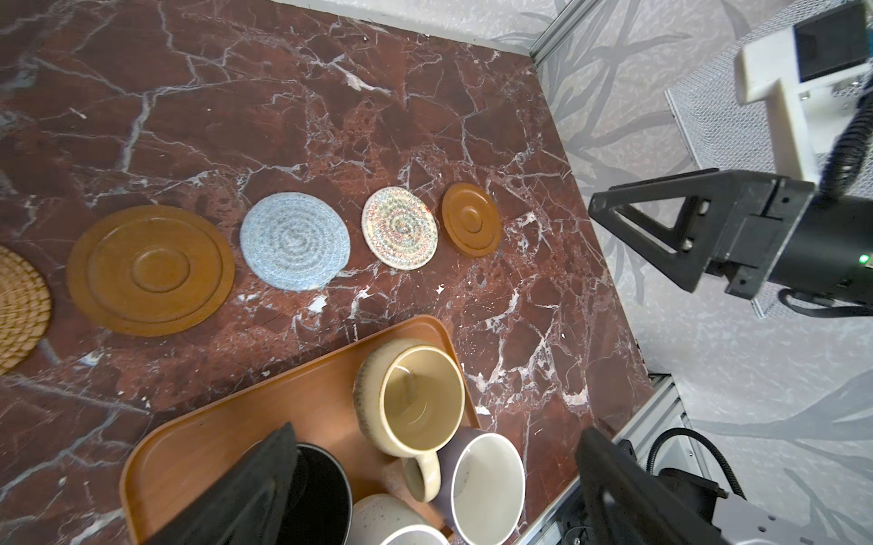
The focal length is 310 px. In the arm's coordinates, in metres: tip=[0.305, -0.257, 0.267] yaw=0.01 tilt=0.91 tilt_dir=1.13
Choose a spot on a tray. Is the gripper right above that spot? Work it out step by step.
Tray: pixel (192, 449)
Spot straight below the gripper: (306, 403)
Gap right in the image: about -0.085 m
Gap up in the image: about -0.030 m
Image right, in the arm's axes = (cos(yaw), sin(yaw)) = (cos(0.01), sin(0.01)) = (1.000, 0.010)
Image up, in the arm's axes = (-sin(yaw), cos(yaw)) = (-0.010, 1.000)
Move = gap right * image right + gap up * image up = -0.085 * (1.000, 0.010) + (-0.030) * (-0.010, 1.000) = (-0.085, -0.031) m
Target = tip + move = (0.305, -0.257) + (-0.085, -0.031) = (0.220, -0.288) m
Distance to move = sqrt((-0.085)^2 + (-0.031)^2) = 0.090 m
Lined up (within 0.02 m)? 0.090 >= 0.02, so no
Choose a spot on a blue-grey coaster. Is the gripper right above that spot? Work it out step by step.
Blue-grey coaster: pixel (295, 243)
Spot straight below the gripper: (306, 403)
Gap right in the image: about -0.030 m
Gap up in the image: about 0.152 m
Image right, in the arm's axes = (cos(yaw), sin(yaw)) = (cos(0.01), sin(0.01)) = (1.000, 0.010)
Image up, in the arm's axes = (-sin(yaw), cos(yaw)) = (-0.010, 1.000)
Move = gap right * image right + gap up * image up = -0.030 * (1.000, 0.010) + 0.152 * (-0.010, 1.000) = (-0.032, 0.152) m
Target = tip + move = (0.305, -0.257) + (-0.032, 0.152) = (0.273, -0.105) m
Distance to move = sqrt((-0.032)^2 + 0.152^2) = 0.155 m
Lined up (within 0.02 m)? 0.155 >= 0.02, so no
